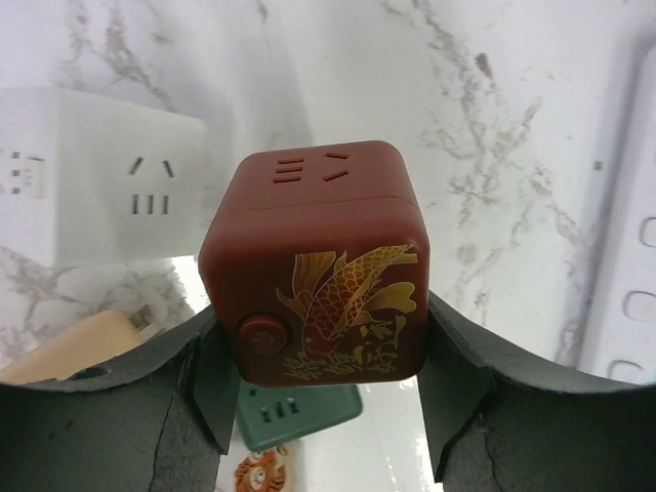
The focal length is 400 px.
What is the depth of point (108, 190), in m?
0.142
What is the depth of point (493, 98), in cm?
22.5
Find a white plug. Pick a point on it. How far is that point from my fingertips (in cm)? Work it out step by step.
Where the fingertips would meet: at (329, 298), depth ≈ 14.9 cm
White plug: at (100, 173), depth ≈ 13.9 cm
Ahead = object depth - fingertip depth = 13.9 - 14.9 = -1.0 cm
Right of the fingertips ≈ -8.0 cm
Down from the fingertips ≈ -4.4 cm
Total distance = √(ahead² + right² + down²) = √((-1.0)² + (-8.0)² + (-4.4)²) = 9.2 cm
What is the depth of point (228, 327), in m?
0.106
